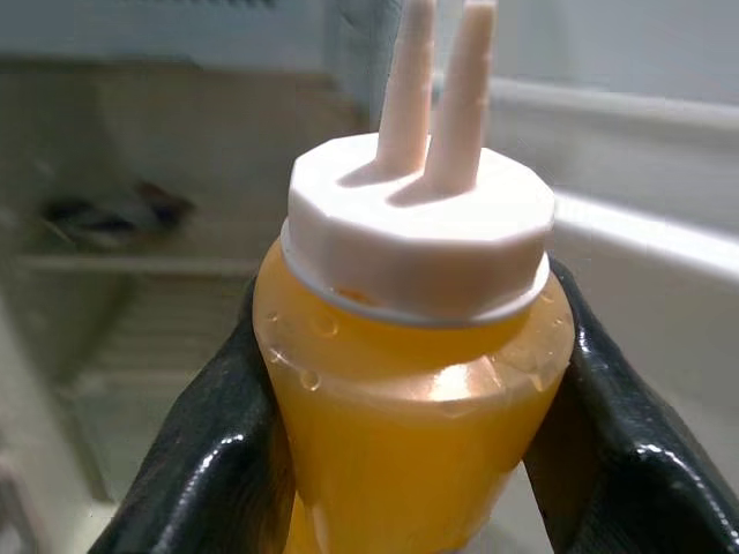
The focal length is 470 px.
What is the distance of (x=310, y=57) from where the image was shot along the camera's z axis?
424 millimetres

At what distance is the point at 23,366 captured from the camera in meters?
0.543

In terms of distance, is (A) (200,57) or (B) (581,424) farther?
(A) (200,57)

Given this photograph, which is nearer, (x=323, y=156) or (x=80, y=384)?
(x=323, y=156)

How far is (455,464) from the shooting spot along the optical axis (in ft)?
0.198

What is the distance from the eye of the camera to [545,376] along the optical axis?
0.198 feet

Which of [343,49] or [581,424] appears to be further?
[343,49]

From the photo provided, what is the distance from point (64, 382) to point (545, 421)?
63.5cm

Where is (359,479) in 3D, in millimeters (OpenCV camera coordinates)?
(-1, 28, 63)

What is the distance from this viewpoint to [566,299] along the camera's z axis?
6.9 centimetres

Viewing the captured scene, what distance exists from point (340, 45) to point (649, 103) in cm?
29.7

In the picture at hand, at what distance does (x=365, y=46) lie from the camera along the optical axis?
370 millimetres

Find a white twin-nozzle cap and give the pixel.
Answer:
[418, 226]

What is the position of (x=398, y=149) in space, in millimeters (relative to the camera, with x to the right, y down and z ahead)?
(4, -17, 62)

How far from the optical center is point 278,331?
61mm

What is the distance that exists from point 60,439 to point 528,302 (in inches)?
28.36

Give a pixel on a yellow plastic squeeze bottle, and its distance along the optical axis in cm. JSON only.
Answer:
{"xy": [404, 427], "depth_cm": 5.6}

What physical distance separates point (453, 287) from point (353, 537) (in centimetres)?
4.5

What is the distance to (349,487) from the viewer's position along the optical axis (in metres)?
0.065
